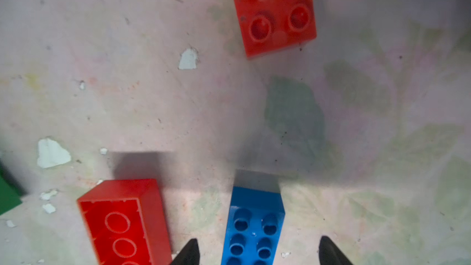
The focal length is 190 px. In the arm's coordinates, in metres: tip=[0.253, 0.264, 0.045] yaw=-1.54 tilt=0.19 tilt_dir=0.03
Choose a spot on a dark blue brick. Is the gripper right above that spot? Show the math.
Dark blue brick: pixel (252, 233)
Spot straight below the gripper: (255, 226)
Gap right in the image ~ -0.002 m
Gap up in the image ~ -0.005 m
Image right, in the arm's axes = (cos(yaw), sin(yaw)) = (cos(-1.54), sin(-1.54)) = (0.031, -1.000)
Image up, in the arm's axes = (-sin(yaw), cos(yaw)) = (1.000, 0.031)
Move = gap right * image right + gap up * image up = -0.002 * (0.031, -1.000) + (-0.005) * (1.000, 0.031) = (-0.005, 0.002) m
Goal = tip + move = (0.253, 0.264) + (-0.005, 0.002) = (0.248, 0.266) m
Distance to move = sqrt((-0.005)**2 + 0.002**2) = 0.005 m
Lined up (within 0.02 m)? 0.005 < 0.02, so yes
